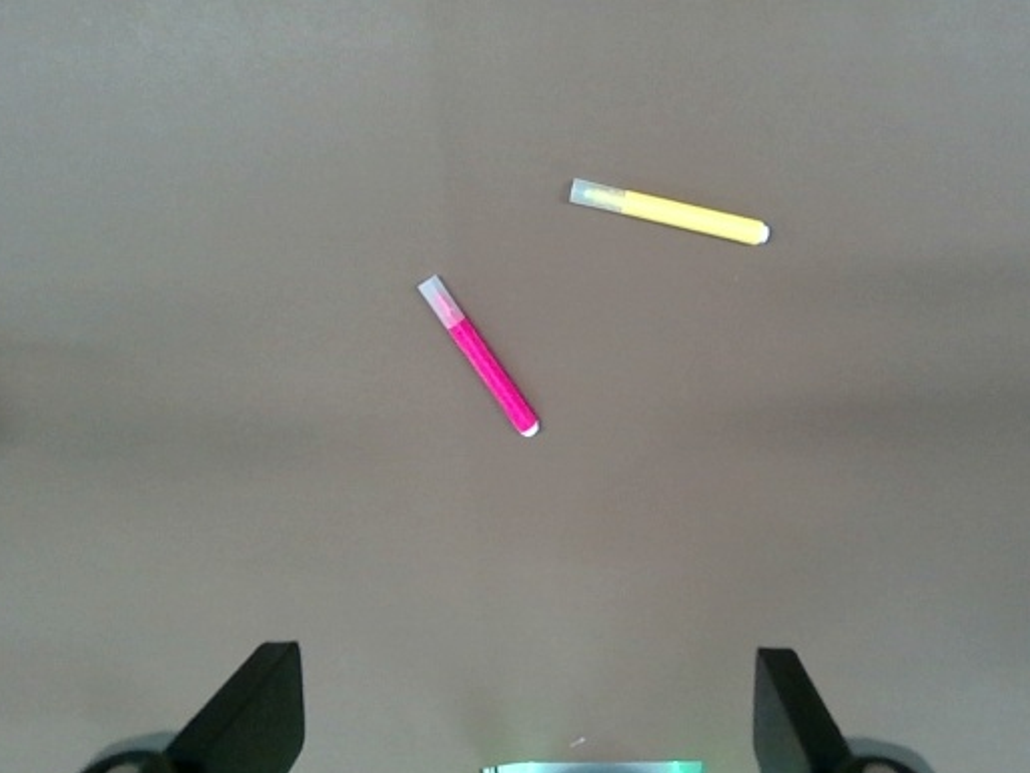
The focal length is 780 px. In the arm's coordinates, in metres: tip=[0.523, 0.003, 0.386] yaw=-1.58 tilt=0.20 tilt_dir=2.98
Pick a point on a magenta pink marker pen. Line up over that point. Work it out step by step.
Magenta pink marker pen: at (433, 291)
Spot straight below the gripper: (582, 295)
Offset right in the image ≈ -0.102 m
Offset up in the image ≈ 0.004 m
Image right, in the arm's axes = (cos(yaw), sin(yaw)) = (cos(-1.58), sin(-1.58)) = (-0.009, -1.000)
Image up, in the arm's axes = (-sin(yaw), cos(yaw)) = (1.000, -0.009)
Move = offset right × image right + offset up × image up = -0.102 × (-0.009, -1.000) + 0.004 × (1.000, -0.009) = (0.005, 0.102) m
New position = tip + move = (0.523, 0.003) + (0.005, 0.102) = (0.528, 0.105) m
Distance to move = √(0.005² + 0.102²) = 0.102 m
Lined up already (within 0.02 m)? 0.102 ≥ 0.02, so no
